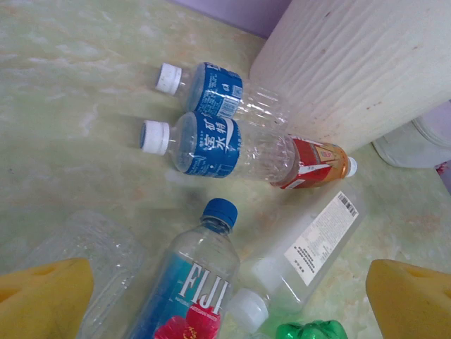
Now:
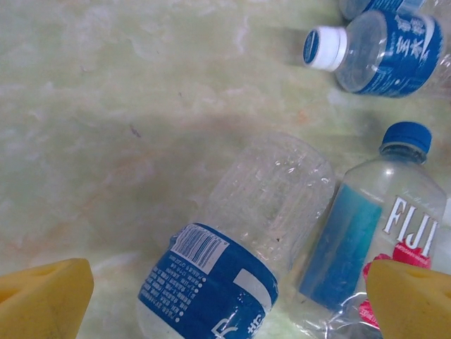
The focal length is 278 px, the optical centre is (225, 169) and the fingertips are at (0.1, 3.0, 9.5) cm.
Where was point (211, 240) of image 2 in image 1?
out of view
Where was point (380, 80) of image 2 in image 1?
[198, 165]
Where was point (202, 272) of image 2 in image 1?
out of view
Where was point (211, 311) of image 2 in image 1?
out of view
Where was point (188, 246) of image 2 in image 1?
out of view
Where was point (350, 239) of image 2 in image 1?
[151, 304]
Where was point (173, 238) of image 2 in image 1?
out of view
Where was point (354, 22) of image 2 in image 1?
[180, 118]
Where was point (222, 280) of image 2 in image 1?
out of view
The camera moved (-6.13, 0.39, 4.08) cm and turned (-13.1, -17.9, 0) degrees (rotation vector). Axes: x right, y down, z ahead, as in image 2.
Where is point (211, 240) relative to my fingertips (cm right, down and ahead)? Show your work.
Match in image 1: out of view, so can't triangulate
Estimated depth ≈ 13.3 cm
Right of the camera = (x − centre x) × depth / focal length = (211 − 225) × 13.3 / 278 = -0.7 cm
Down from the camera = (y − centre y) × depth / focal length = (240 − 169) × 13.3 / 278 = 3.4 cm
From the fingertips = (right, down, depth) − fingertips = (-0.7, 3.4, 13.3) − (0.1, 3.0, 9.5) = (-0.8, 0.4, 3.8) cm
Would the fingertips close on that exact spot? no
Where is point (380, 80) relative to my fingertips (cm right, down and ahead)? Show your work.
Match in image 1: (198, 165)
Lens distortion: small
Corrected for the turn = (198, 165) rotated by (13.1, 17.9, 0) degrees = (287, 99)
Shift in x = 287 − 380 = -93 px
Pixels from centre = 287 − 225 = 62 px
Depth = (focal length × move right − pixels from centre × move ahead) / shift = (278 × (-6.13) − 62 × 4.08) / (-93) = (-1704.14 − 252.96) / (-93) = -1957.1 / (-93) = 21.0 cm
Right of the camera ≈ 11.9 cm
Down from the camera ≈ -6.8 cm
From the fingertips = (right, down, depth) − fingertips = (11.9, -6.8, 21.0) − (0.1, 3.0, 9.5) = (11.8, -9.8, 11.5) cm
Would the fingertips close on that exact spot? no
